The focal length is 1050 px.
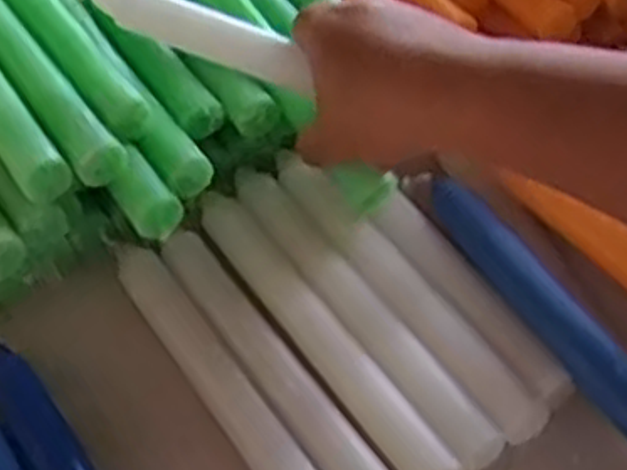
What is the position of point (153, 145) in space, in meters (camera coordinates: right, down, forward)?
(-0.075, -0.042, 0.496)

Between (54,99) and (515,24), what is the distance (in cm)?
23.8

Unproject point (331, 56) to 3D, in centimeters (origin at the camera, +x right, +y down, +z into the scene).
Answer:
(0.8, -7.5, 43.6)

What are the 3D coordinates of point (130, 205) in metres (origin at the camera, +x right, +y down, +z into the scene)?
(-0.083, -0.014, 0.482)

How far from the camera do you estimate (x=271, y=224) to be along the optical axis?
52.2cm

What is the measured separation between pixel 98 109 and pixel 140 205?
0.176 ft

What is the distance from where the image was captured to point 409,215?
507 mm

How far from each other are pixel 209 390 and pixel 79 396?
0.066m

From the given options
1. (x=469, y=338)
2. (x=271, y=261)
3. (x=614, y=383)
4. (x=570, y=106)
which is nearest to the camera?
(x=570, y=106)

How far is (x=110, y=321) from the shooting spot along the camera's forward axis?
51.0 cm

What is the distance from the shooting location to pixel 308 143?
46.4 centimetres

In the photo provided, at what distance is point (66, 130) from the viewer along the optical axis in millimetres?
487

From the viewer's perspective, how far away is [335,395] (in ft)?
1.498

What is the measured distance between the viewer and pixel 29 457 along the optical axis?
0.449 m

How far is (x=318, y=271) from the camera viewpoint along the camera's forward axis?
500 mm

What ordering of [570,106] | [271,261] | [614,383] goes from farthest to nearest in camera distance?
[271,261], [614,383], [570,106]

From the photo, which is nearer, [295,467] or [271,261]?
[295,467]

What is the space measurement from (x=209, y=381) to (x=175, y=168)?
0.100 metres

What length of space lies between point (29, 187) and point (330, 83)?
0.144m

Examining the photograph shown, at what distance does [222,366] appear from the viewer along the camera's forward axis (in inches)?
18.61

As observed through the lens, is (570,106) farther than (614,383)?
No

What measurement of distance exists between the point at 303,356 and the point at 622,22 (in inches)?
9.89
